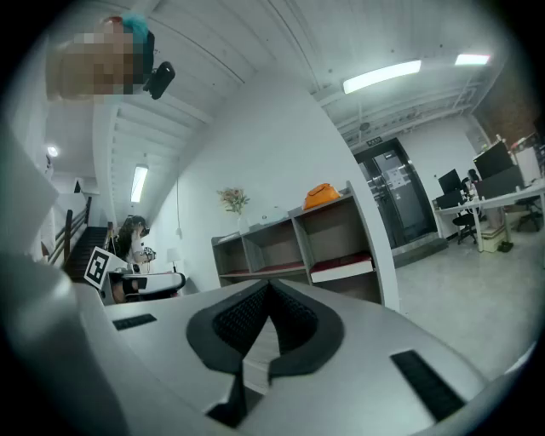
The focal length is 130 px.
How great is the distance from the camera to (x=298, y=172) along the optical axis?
2.261ft

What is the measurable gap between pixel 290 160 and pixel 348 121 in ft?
7.49

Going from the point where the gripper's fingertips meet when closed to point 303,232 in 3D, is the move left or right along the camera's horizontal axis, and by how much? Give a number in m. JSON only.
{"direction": "right", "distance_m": 0.153}

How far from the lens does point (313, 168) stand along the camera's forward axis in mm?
644

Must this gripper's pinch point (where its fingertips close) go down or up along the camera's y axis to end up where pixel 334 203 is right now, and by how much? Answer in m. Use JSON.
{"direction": "up", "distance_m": 0.106}

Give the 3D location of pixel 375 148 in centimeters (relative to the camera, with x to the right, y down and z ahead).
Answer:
(255.7, -167.7, 244.1)

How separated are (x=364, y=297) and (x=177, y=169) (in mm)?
2658

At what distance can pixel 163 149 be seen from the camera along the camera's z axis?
1.66m

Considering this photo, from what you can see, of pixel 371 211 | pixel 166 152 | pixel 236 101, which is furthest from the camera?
pixel 166 152

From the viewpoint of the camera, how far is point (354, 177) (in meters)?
0.54

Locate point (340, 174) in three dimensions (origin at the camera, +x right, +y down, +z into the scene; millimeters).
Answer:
(334, -209, 572)

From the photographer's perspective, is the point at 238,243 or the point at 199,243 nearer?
the point at 238,243

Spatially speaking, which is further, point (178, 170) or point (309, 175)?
point (178, 170)

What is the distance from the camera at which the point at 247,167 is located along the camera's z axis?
35.45 inches

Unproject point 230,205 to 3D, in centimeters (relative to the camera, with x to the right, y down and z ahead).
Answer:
(-25.3, -6.7, 76.1)

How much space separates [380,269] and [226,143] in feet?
4.71

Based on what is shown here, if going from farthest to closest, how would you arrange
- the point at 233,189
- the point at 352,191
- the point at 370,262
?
the point at 233,189 → the point at 352,191 → the point at 370,262

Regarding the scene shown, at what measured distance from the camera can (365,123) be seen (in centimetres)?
185.1

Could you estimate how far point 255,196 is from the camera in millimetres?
833

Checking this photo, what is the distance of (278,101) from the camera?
0.80 m

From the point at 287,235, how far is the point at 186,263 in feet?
4.62

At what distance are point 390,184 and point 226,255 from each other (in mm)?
3594

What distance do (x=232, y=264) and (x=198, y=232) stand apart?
59.4 centimetres

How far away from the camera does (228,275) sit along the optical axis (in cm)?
74.4

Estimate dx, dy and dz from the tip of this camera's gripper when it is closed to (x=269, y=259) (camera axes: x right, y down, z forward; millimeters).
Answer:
(-8, 203, 644)

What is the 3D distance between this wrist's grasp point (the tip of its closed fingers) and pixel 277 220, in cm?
50.0

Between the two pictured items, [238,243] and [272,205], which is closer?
[272,205]
